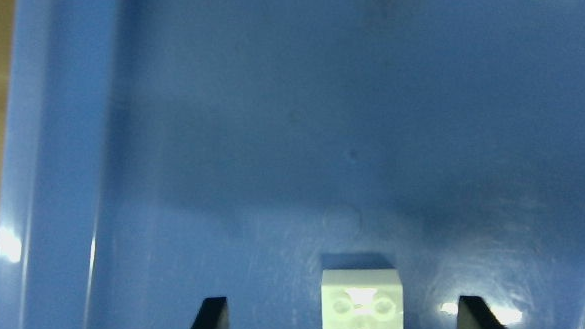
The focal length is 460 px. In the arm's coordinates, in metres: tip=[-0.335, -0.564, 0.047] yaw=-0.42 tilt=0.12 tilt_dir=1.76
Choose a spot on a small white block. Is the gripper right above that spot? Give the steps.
Small white block: pixel (362, 315)
Going straight down, the gripper lands at: (345, 285)
Offset right in the image ≈ 0.007 m
Offset up in the image ≈ -0.012 m
Image right, in the arm's axes = (cos(yaw), sin(yaw)) = (cos(-0.42), sin(-0.42)) = (0.913, -0.408)
Image up, in the arm's axes = (-sin(yaw), cos(yaw)) = (0.408, 0.913)
Move = offset right · image right + offset up · image up = 0.007 · (0.913, -0.408) + (-0.012) · (0.408, 0.913) = (0.001, -0.014) m
Target = tip + move = (-0.335, -0.564) + (0.001, -0.014) = (-0.334, -0.578) m
Distance to move = √(0.001² + (-0.014)²) = 0.014 m
Lined up (within 0.02 m)? 0.014 < 0.02, so yes
